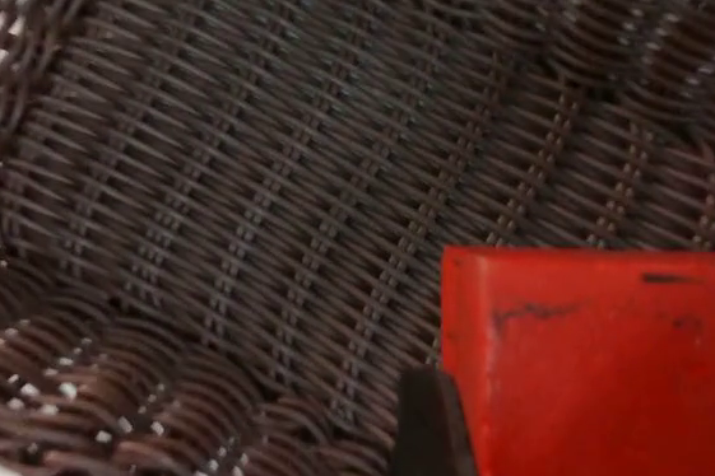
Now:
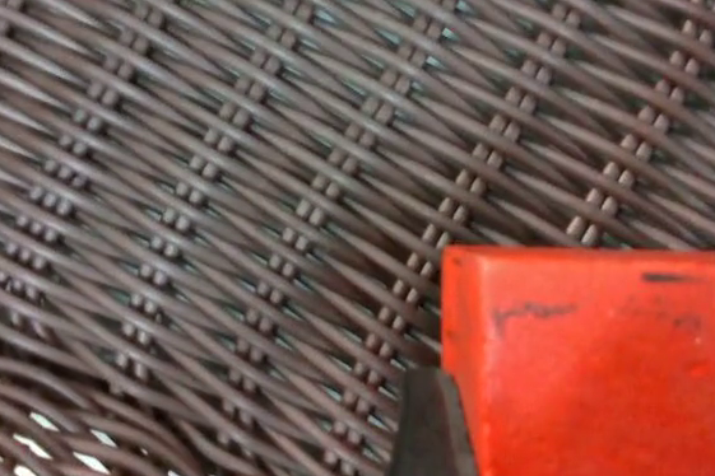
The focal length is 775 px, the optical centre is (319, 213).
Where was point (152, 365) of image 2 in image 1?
[227, 325]
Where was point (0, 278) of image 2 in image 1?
[134, 269]
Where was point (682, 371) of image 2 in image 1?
moved
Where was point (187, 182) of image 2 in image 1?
[252, 210]
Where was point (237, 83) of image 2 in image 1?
[283, 149]
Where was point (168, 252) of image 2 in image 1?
[239, 254]
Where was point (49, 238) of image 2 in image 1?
[165, 244]
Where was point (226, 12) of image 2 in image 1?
[277, 106]
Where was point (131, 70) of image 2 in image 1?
[219, 141]
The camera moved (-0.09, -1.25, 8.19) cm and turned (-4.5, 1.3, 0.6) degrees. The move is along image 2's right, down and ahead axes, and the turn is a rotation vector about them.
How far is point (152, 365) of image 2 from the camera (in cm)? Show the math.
In image 1: (227, 325)
Lens distortion: small
Corrected for the turn = (227, 325) rotated by (4.5, -1.3, -0.6) degrees = (211, 265)
Parallax in y = 265 - 365 = -100 px
Pixels from centre = 265 - 213 = 52 px
Depth = (focal length * move down - pixels from centre * move ahead) / parallax = (775 * (-1.25) - 52 * 8.19) / (-100) = (-968.75 - 425.88) / (-100) = -1394.63 / (-100) = 13.9 cm
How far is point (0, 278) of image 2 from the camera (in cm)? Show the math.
In image 1: (134, 269)
Lens distortion: small
Corrected for the turn = (134, 269) rotated by (4.5, -1.3, -0.6) degrees = (116, 210)
Parallax in x = 116 - 0 = 116 px
Pixels from centre = 116 - 319 = -203 px
Depth = (focal length * move right - pixels from centre * move ahead) / parallax = (775 * (-0.09) - (-203) * 8.19) / 116 = (-69.75 - (-1662.57)) / 116 = 1592.82 / 116 = 13.7 cm
